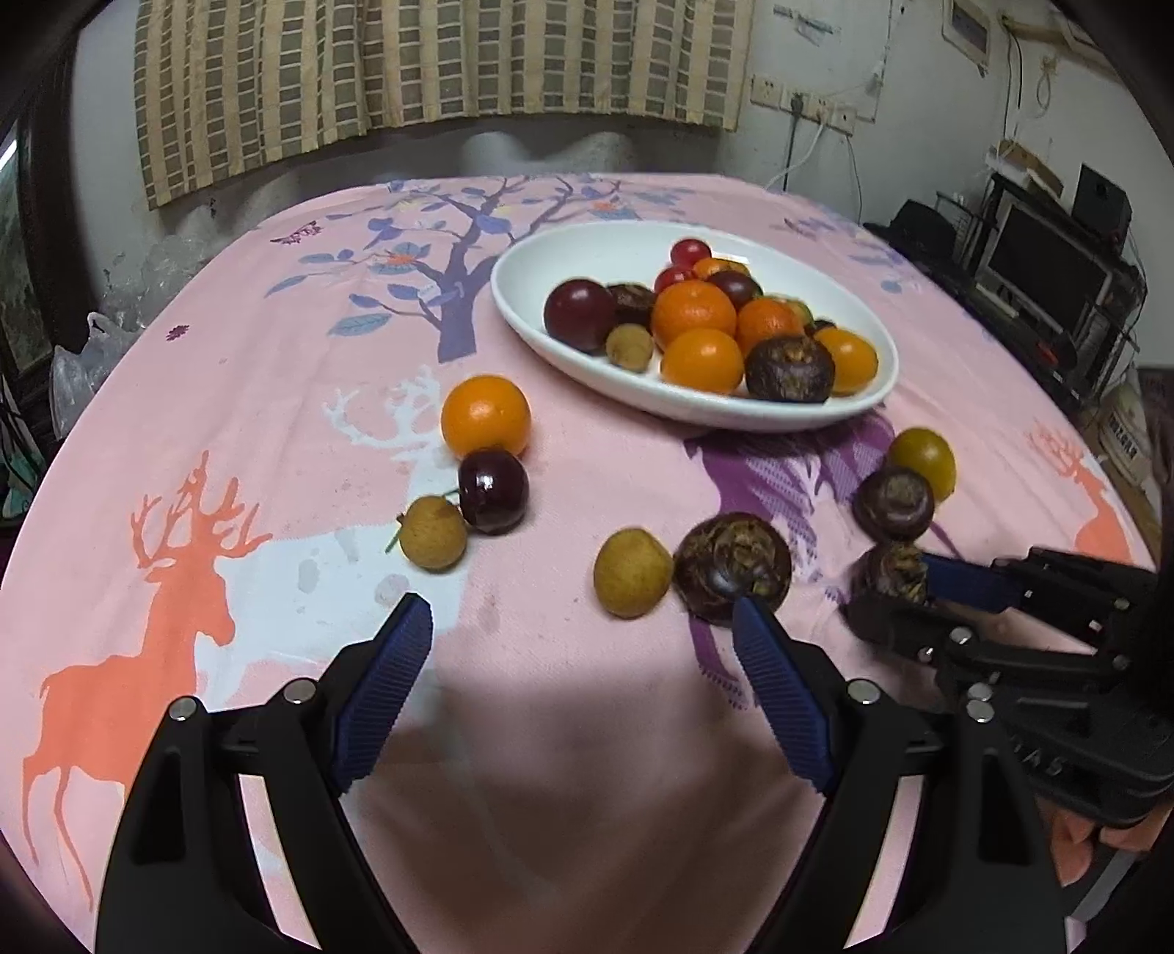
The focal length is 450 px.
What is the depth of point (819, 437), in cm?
21.1
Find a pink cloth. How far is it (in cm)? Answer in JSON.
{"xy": [257, 412], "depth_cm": 20.0}
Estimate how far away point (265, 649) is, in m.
0.125
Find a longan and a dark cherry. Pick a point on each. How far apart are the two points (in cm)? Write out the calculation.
Longan: pixel (632, 573), depth ≈ 13.7 cm
Dark cherry: pixel (492, 489), depth ≈ 15.3 cm
Offset in the image plane ≈ 5.3 cm
Depth offset = 15.3 - 13.7 = 1.6 cm
Straight-line distance = √(offset in the image plane² + depth offset²) = √(5.3² + 1.6²) = 5.5 cm
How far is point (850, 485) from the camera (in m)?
0.193
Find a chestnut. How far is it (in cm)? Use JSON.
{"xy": [732, 569], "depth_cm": 14.1}
